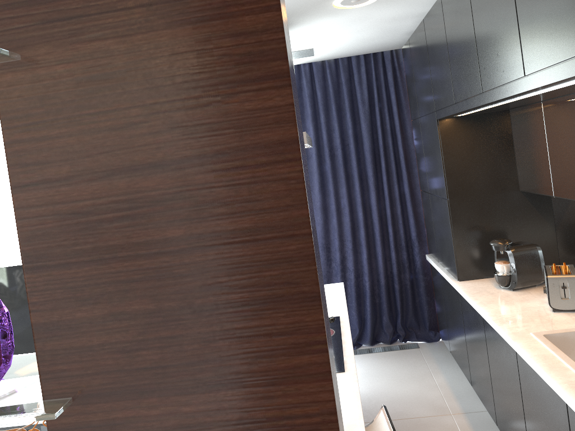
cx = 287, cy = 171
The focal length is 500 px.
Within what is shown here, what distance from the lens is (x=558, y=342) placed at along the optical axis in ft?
7.57

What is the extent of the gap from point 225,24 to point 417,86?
11.7ft

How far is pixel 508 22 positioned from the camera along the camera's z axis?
6.32 ft

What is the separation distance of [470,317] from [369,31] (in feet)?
6.67

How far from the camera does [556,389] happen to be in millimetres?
1878

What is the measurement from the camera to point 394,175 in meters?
4.33

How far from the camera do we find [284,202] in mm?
445

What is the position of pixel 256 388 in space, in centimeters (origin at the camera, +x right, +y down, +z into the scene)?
(-3, 20, 45)

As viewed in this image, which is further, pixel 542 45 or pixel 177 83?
pixel 542 45

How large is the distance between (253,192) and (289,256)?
0.22 ft

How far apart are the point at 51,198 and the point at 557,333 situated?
2474mm

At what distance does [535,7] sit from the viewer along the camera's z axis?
1.68m

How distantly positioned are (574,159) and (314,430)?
2539 mm

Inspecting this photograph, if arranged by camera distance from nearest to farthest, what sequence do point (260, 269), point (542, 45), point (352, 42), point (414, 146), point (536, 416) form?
point (260, 269)
point (542, 45)
point (536, 416)
point (352, 42)
point (414, 146)

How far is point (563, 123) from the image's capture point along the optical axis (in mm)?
2587

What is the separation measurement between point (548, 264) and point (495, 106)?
4.21 feet

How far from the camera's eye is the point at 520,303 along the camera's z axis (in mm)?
2771

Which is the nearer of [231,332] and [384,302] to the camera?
[231,332]

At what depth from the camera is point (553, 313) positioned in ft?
8.42

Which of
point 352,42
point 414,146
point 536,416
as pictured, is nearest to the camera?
point 536,416

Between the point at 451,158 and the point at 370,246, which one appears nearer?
the point at 451,158

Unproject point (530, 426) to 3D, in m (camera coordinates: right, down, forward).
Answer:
(1.13, 1.19, 2.31)

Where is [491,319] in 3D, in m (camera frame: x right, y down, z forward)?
(1.07, 0.78, 2.60)
